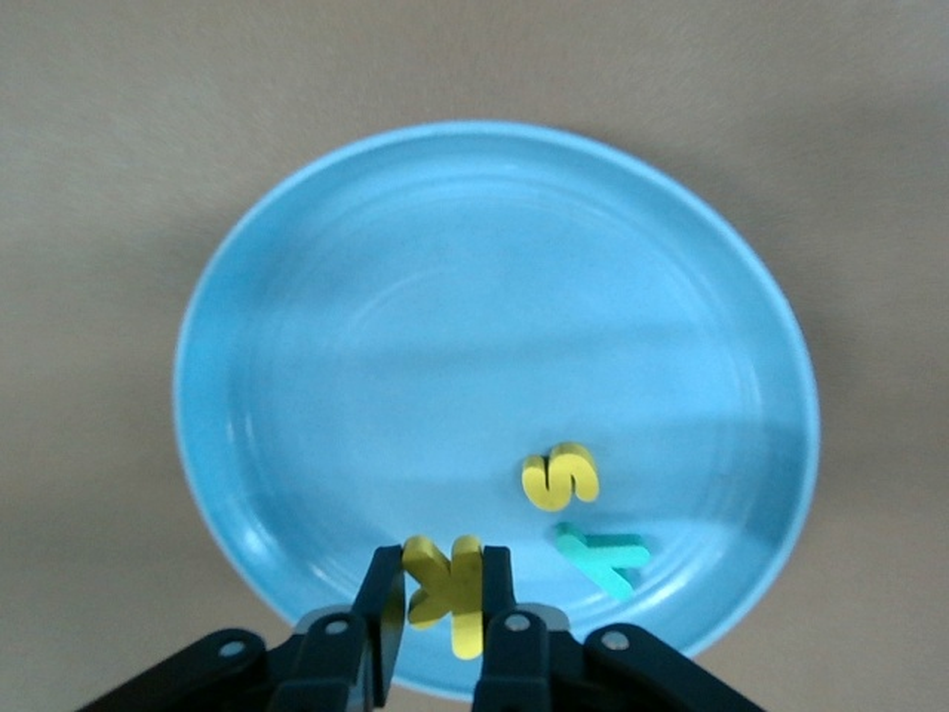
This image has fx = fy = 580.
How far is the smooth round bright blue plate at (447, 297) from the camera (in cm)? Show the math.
Actual size ≈ 18.9 cm
Edges: (175, 355), (818, 406)
Size in the image = sqrt((818 - 175)^2 + (406 - 355)^2) = 645 px
Distance from the camera = focal length * actual size / size in the image = 580 * 18.9 / 645 = 17.0 cm
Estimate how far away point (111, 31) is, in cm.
17.1
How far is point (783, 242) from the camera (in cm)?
16.6
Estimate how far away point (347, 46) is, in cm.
16.4
